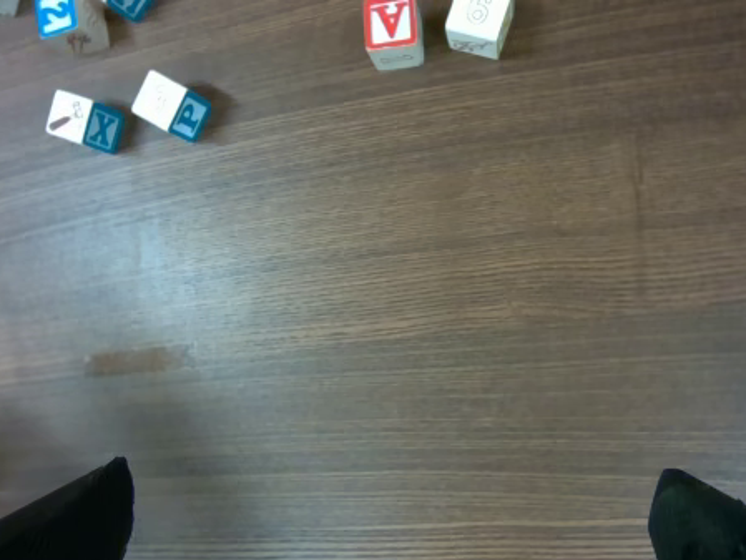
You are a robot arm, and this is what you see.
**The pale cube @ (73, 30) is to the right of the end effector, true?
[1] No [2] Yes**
1

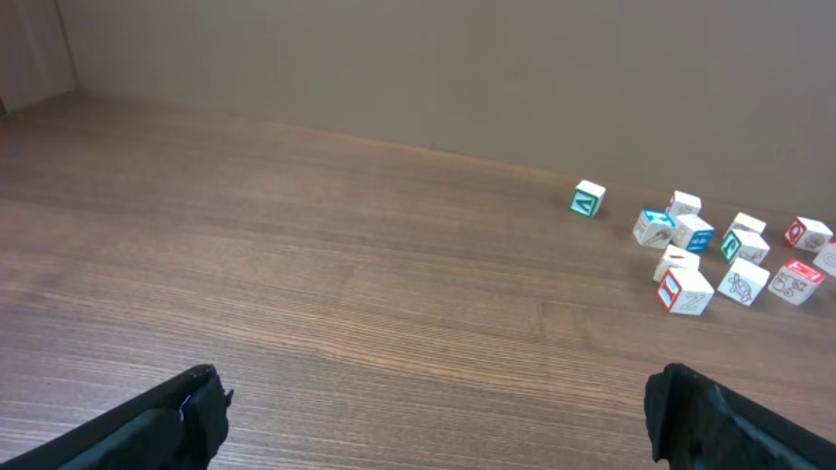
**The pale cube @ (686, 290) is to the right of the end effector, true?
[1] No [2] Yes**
2

